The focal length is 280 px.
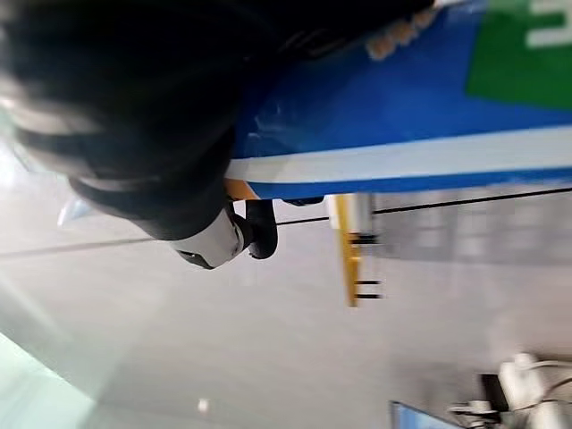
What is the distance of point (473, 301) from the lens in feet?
1.88

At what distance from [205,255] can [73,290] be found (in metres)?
1.28

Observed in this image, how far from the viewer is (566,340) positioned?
21.84 inches

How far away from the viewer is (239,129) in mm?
74

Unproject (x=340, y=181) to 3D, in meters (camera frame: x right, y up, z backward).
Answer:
(0.018, 0.012, -0.074)

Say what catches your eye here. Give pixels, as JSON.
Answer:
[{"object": "pack", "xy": [402, 116]}]

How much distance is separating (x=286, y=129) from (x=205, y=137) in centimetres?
2.1

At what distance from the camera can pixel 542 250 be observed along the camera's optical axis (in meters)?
0.46

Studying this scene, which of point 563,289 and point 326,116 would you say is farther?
point 563,289

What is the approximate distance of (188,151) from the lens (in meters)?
0.06

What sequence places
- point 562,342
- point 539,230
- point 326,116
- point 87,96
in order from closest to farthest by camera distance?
point 87,96 → point 326,116 → point 539,230 → point 562,342

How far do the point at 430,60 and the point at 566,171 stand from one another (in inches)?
1.35

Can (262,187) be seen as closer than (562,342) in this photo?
Yes

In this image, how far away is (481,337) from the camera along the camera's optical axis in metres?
0.62

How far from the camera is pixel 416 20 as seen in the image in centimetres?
5.5

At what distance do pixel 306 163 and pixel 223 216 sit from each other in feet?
0.11

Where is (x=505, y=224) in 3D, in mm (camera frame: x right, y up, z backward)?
(379, 5, -457)

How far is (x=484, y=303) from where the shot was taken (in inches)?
22.22
